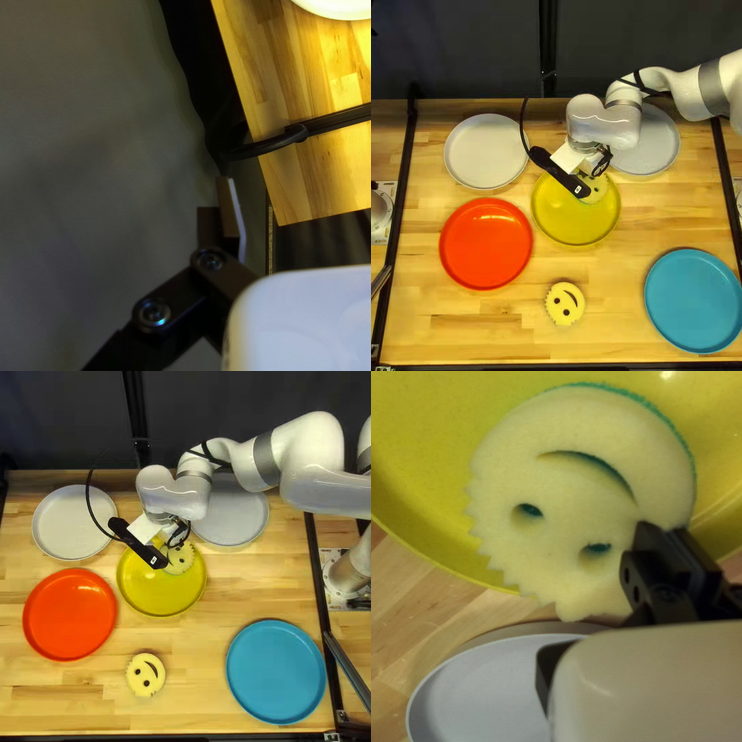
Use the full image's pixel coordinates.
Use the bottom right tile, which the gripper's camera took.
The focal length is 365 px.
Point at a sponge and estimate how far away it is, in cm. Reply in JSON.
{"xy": [569, 494], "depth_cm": 14.6}
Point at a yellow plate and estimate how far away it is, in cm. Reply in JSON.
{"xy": [390, 453], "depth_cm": 18.9}
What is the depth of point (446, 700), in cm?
31.2
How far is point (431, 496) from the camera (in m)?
0.201
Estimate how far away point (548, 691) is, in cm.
8.8
